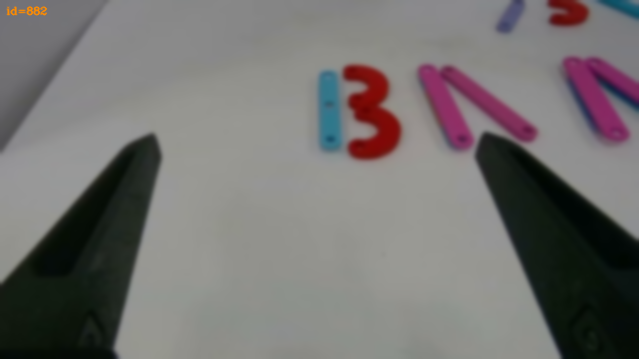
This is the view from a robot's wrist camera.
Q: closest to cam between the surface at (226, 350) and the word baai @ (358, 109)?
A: Looks like the surface at (226, 350).
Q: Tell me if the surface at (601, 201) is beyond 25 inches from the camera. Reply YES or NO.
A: NO
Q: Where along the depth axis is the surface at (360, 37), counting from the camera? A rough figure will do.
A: That's 19 inches.
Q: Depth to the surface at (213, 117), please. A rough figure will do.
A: Close to 16 inches.
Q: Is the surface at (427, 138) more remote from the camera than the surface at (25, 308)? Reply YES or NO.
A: YES
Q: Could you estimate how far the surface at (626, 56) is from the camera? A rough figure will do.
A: It's roughly 18 inches from the lens.
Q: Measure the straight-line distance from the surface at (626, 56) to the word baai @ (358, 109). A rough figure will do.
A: The distance is about 12 inches.
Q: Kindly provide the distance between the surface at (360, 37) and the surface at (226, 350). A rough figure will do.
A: approx 15 inches
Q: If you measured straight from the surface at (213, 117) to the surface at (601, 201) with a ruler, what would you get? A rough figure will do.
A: I get 13 inches.
